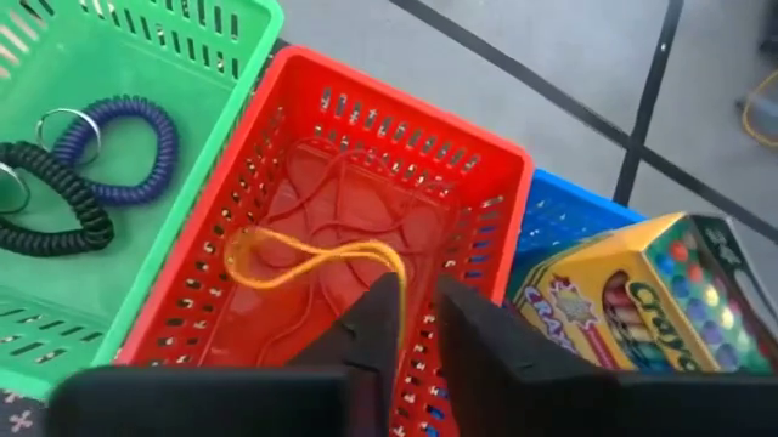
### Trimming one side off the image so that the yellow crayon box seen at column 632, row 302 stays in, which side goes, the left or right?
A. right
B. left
B. left

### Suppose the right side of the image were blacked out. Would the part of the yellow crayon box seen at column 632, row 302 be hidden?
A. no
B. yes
B. yes

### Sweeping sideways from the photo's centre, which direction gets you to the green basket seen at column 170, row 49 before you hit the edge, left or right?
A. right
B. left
B. left

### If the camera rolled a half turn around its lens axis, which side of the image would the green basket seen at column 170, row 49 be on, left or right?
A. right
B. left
A. right

